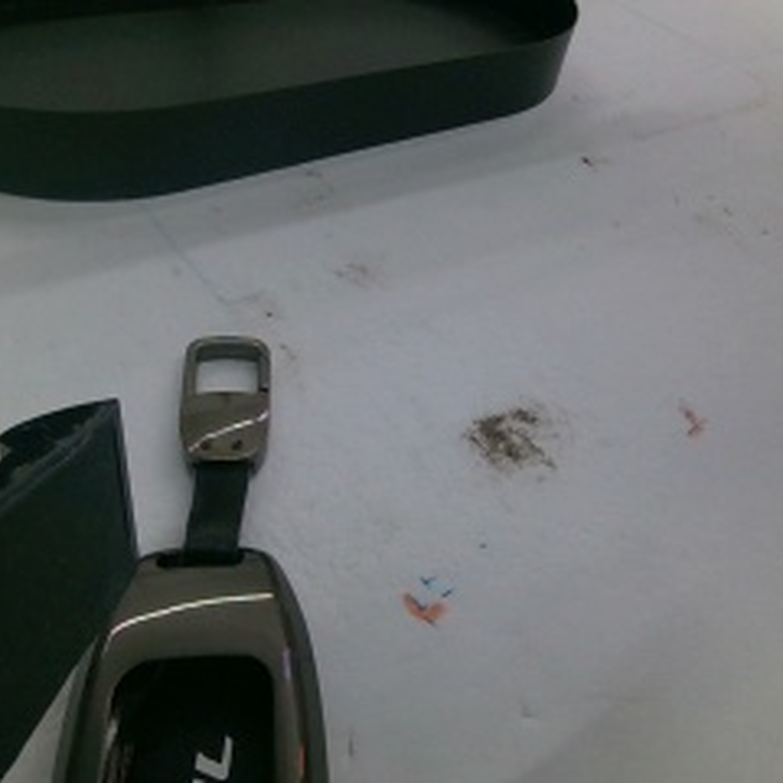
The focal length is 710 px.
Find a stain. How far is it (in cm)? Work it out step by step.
Position in the image: (507, 432)
Opposite edges: (468, 443), (550, 436)
Apparent size = √((550 − 468)² + (443 − 436)²) = 82 px
True size ≈ 2.3 cm
Depth = focal length × true size ÷ apparent size = 710 × 2.3 ÷ 82 = 19.9 cm
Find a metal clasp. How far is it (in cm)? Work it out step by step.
Position in the image: (223, 422)
Opposite edges: (185, 396), (269, 404)
Apparent size = √((269 − 185)² + (404 − 396)²) = 84 px
True size ≈ 2.0 cm
Depth = focal length × true size ÷ apparent size = 710 × 2.0 ÷ 84 = 16.9 cm
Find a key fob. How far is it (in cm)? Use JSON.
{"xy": [194, 709], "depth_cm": 12.0}
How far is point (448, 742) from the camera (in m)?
0.134
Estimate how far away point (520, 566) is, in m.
0.162
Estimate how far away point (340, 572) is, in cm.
15.5
